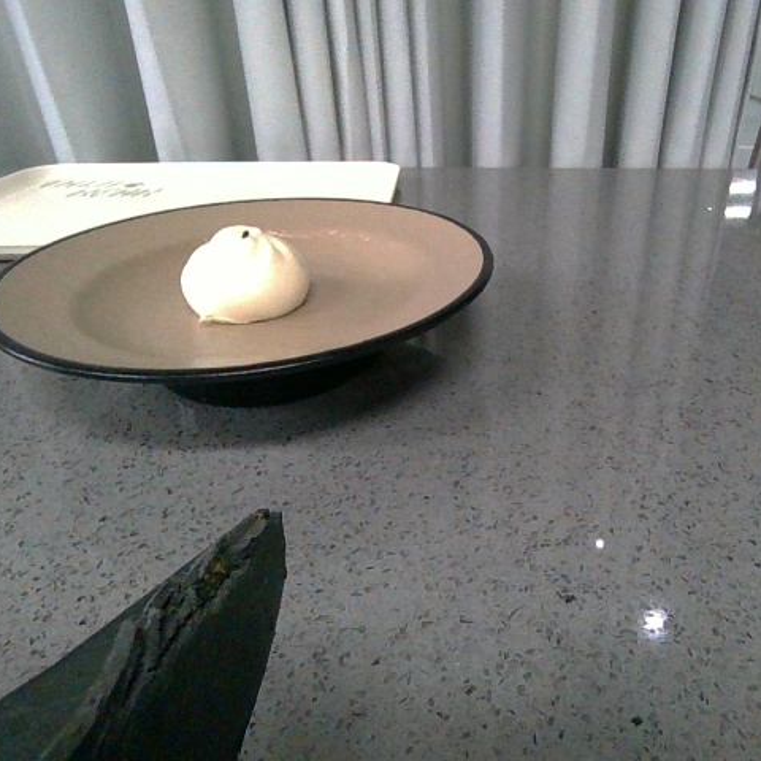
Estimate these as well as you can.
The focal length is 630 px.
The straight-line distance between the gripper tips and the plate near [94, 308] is 27.9 cm.
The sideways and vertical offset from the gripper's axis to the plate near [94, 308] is 18.9 cm to the left and 4.7 cm down.
